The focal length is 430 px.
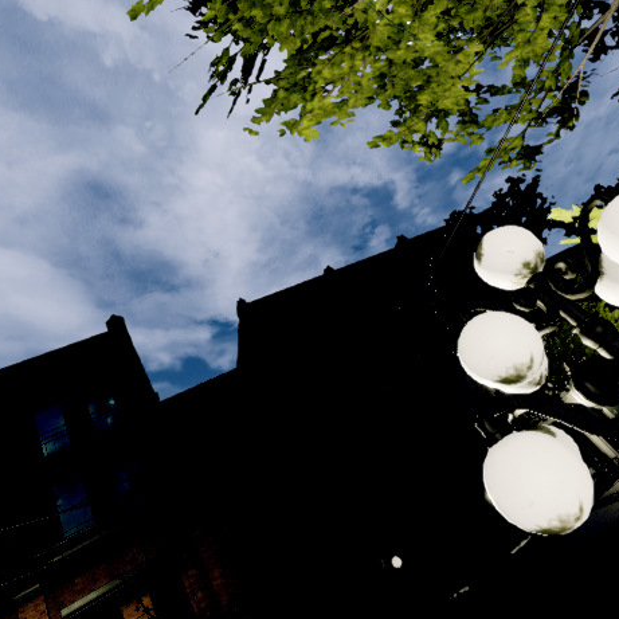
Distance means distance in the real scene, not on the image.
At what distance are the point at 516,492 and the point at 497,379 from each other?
0.36 m

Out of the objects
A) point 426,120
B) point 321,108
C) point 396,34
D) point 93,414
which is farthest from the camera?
point 93,414

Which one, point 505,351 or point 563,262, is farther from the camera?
point 563,262

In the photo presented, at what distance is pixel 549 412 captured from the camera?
4.30ft

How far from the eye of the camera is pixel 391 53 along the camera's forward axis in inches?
140

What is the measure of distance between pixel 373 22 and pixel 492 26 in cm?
88

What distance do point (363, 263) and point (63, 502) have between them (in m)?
16.8

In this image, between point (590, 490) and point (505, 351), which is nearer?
point (590, 490)

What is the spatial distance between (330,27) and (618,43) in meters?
14.1

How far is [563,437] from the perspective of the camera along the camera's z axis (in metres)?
1.88

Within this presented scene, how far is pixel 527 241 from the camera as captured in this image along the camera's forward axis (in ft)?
5.38

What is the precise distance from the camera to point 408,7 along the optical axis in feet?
10.2

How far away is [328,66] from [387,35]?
0.51 m

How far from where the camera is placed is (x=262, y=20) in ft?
9.71

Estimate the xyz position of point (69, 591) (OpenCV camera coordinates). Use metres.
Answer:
(-7.19, 8.37, 12.54)

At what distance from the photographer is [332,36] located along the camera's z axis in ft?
10.8

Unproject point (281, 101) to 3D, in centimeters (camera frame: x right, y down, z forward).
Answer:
(-27, -186, 377)

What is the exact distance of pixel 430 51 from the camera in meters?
3.53

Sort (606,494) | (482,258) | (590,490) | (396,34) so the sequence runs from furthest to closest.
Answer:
(606,494) > (396,34) > (482,258) > (590,490)

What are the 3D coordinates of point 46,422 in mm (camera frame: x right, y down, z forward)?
(-9853, 4181, 15514)

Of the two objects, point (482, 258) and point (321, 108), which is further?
point (321, 108)

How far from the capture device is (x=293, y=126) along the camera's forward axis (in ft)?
13.6

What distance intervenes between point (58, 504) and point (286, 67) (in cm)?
1580
